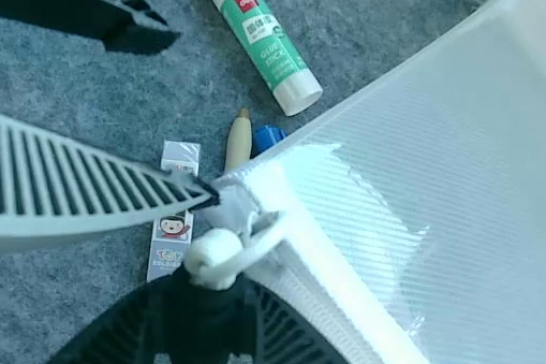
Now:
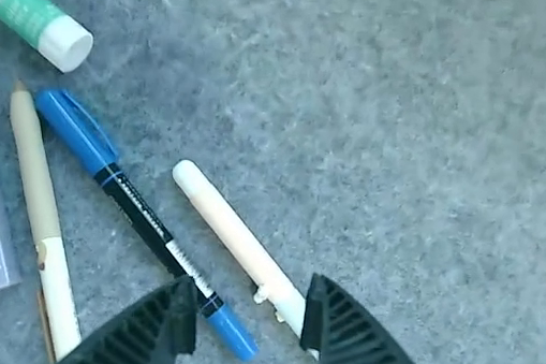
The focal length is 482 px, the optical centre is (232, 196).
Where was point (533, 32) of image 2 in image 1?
out of view
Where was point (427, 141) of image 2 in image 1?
out of view
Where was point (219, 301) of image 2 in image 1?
out of view
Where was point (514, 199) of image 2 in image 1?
out of view
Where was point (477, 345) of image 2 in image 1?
out of view
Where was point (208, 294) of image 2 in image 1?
hidden
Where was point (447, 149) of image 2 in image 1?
out of view
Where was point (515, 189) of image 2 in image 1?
out of view
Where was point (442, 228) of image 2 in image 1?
out of view
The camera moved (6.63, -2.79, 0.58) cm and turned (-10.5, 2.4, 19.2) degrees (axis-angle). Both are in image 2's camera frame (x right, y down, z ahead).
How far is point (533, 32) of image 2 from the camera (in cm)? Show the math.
Match in image 1: out of view, so can't triangulate
Depth ≈ 23.9 cm
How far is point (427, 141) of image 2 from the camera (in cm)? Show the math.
Match in image 1: out of view, so can't triangulate
Depth ≈ 22.6 cm
